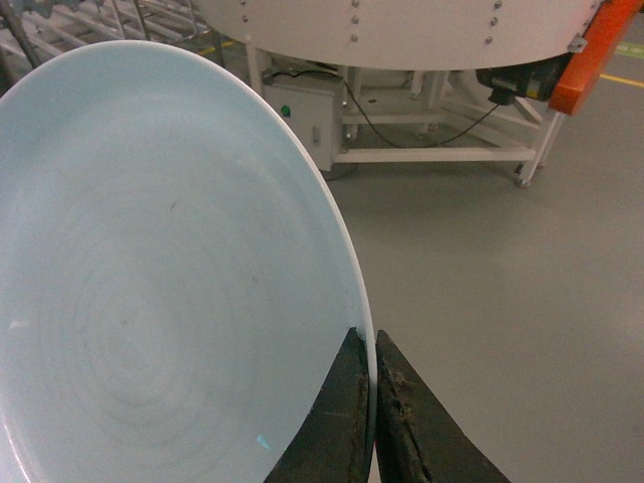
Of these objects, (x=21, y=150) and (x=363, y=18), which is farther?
(x=363, y=18)

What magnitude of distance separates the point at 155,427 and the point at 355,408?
89 millimetres

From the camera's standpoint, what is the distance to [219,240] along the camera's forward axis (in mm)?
123

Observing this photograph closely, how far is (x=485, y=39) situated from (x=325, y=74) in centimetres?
55.4

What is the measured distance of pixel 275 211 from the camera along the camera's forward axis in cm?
11.2

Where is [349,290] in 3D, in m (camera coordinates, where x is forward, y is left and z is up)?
(0.088, -0.004, -0.009)

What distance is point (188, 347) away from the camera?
0.127m

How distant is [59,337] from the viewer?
0.468ft

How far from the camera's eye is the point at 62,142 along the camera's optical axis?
137 mm

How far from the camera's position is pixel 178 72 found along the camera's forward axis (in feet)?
0.375

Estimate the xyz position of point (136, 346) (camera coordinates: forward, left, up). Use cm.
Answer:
(13.5, 6.5, -3.2)

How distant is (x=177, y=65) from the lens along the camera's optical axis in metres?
0.112

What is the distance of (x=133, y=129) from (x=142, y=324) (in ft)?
0.212

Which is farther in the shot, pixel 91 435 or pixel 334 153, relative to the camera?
pixel 334 153

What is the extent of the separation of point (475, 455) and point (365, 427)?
27 mm

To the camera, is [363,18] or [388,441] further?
[363,18]

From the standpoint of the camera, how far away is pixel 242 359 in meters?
0.120
